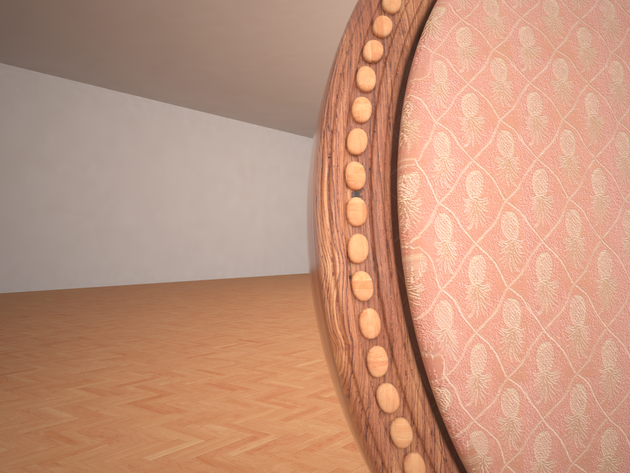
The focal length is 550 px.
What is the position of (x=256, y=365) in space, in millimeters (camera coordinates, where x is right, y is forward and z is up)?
(-366, 3399, -762)

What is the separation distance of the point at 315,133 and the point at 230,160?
45.1 ft

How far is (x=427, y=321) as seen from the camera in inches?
8.0

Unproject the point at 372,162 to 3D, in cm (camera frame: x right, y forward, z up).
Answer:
(2, 21, 3)

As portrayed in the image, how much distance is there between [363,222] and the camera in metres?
0.21

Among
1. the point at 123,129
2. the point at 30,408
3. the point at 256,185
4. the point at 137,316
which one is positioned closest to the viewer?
the point at 30,408

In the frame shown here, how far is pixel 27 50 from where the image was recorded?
350 inches

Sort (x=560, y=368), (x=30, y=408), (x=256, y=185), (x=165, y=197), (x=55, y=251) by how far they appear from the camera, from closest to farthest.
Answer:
(x=560, y=368) < (x=30, y=408) < (x=55, y=251) < (x=165, y=197) < (x=256, y=185)

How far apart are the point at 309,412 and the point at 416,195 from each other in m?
2.34

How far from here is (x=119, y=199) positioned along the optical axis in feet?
36.9

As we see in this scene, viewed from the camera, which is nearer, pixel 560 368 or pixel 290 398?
pixel 560 368

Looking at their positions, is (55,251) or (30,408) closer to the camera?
(30,408)

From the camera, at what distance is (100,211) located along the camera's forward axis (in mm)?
10927

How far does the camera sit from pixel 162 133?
39.7 feet

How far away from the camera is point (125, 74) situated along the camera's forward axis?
10167 mm

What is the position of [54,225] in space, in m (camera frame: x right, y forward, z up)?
(-4.87, 10.20, 0.34)

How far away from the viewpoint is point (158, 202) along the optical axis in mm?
12000

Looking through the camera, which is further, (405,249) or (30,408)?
(30,408)

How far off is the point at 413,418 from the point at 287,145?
50.7 feet

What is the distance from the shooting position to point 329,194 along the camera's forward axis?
0.69ft

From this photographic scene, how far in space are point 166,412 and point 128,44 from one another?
7.75 meters

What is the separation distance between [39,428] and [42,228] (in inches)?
345

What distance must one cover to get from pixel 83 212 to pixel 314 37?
5635 mm
